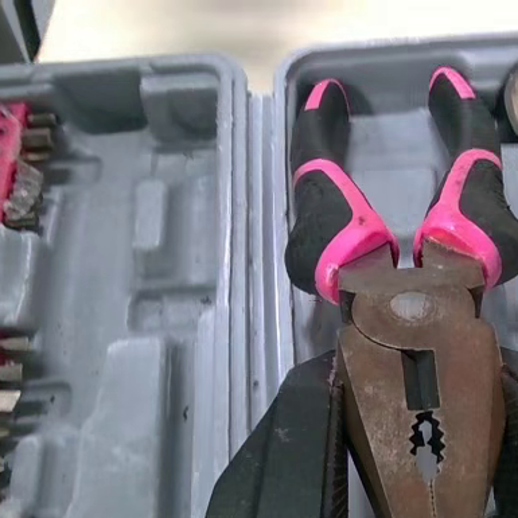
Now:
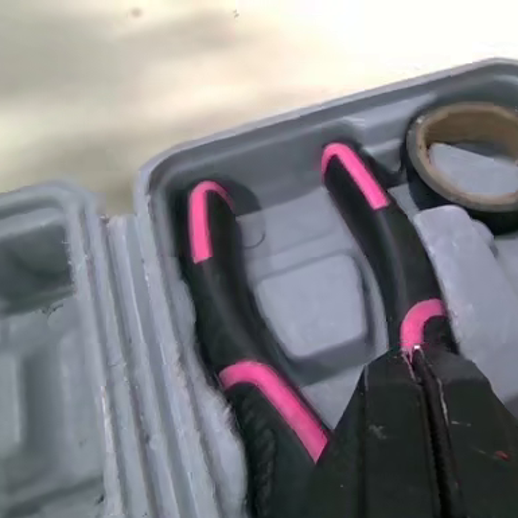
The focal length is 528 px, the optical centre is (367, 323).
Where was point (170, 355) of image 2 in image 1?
[279, 208]
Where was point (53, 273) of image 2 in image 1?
[195, 129]
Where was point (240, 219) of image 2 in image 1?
[353, 120]
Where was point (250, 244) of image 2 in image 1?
[356, 141]
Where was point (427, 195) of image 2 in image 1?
[509, 134]
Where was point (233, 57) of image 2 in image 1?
out of view
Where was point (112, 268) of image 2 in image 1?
[247, 133]
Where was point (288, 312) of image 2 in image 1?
[373, 202]
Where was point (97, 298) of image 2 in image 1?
[233, 153]
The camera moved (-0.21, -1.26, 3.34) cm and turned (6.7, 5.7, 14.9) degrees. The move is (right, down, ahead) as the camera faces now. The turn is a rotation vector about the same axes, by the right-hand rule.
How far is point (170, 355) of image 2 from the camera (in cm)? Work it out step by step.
Same point in image 1: (279, 208)
Lens distortion: small
With the camera's turn undone = (279, 208) rotated by (-6.7, -5.7, -14.9) degrees = (207, 302)
Disparity in y = 302 - 355 = -53 px
Pixels from centre = 302 - 323 = -21 px
Depth = (focal length × move down - pixels from centre × move ahead) / disparity = (528 × (-1.26) - (-21) × 3.34) / (-53) = (-665.28 - (-70.14)) / (-53) = -595.14 / (-53) = 11.2 cm
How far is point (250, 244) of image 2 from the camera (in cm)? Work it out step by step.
Same point in image 1: (356, 141)
Lens distortion: small
With the camera's turn undone = (356, 141) rotated by (-6.7, -5.7, -14.9) degrees = (267, 221)
Disparity in y = 221 - 244 = -23 px
Pixels from centre = 221 - 323 = -102 px
Depth = (focal length × move down - pixels from centre × move ahead) / disparity = (528 × (-1.26) - (-102) × 3.34) / (-23) = (-665.28 - (-340.68)) / (-23) = -324.6 / (-23) = 14.1 cm
